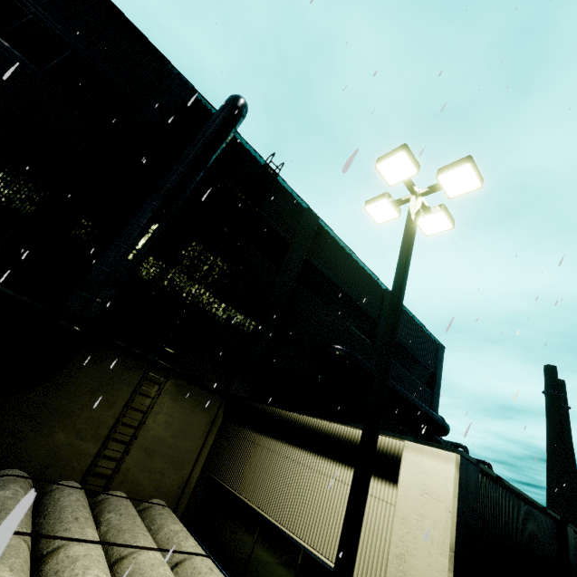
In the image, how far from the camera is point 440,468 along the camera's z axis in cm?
496

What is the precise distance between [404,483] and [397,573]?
48.9 inches

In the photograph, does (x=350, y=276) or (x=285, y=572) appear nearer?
(x=285, y=572)

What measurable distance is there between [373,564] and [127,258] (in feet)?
28.9

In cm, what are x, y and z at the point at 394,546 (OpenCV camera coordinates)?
(175, 427, 481)

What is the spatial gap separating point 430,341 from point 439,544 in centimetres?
2023

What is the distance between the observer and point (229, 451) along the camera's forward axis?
30.7 ft

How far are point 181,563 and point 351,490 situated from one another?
3.95 m

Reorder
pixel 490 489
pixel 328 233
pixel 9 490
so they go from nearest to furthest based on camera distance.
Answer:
pixel 9 490 < pixel 490 489 < pixel 328 233

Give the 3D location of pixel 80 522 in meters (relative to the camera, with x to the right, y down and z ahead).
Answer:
(-3.63, 4.06, 5.05)

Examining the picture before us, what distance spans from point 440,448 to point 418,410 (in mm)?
14500

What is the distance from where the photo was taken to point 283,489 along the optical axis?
23.6ft

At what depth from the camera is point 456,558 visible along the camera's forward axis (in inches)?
171

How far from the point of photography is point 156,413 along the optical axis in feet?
30.9

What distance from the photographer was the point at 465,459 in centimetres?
501

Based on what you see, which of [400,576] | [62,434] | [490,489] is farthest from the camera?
[62,434]

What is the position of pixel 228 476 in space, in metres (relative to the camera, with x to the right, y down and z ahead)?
(-1.81, 5.67, 8.75)

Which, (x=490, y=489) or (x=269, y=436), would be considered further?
(x=269, y=436)

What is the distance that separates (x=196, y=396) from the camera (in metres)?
10.3

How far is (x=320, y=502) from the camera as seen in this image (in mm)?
6343

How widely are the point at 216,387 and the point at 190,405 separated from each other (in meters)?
1.04

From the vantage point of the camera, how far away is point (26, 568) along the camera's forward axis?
12.3ft

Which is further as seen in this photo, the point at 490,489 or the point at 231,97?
the point at 231,97
